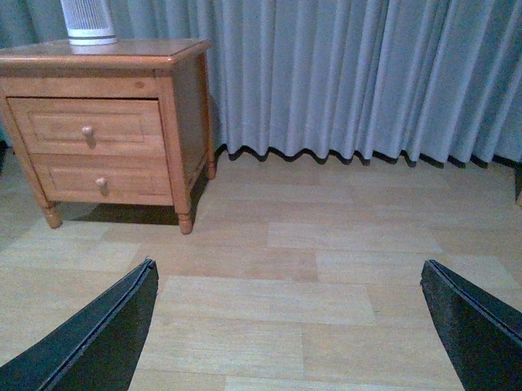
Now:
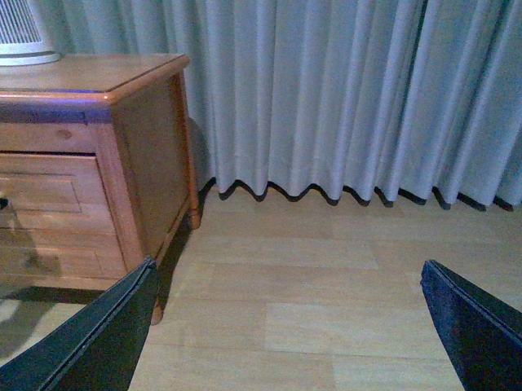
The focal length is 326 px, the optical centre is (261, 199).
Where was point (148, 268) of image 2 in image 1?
on the gripper
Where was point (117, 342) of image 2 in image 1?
on the gripper
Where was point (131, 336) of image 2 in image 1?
on the gripper
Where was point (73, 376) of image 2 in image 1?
on the gripper
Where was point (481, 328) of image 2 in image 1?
on the gripper
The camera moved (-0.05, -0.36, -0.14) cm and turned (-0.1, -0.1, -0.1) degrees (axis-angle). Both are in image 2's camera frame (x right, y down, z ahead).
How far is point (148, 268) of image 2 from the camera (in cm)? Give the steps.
Same point in image 1: it moves with the camera, so can't triangulate
Estimated depth ~ 9.3 cm
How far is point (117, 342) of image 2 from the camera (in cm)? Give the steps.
Same point in image 1: it moves with the camera, so can't triangulate
Estimated depth ~ 7.8 cm
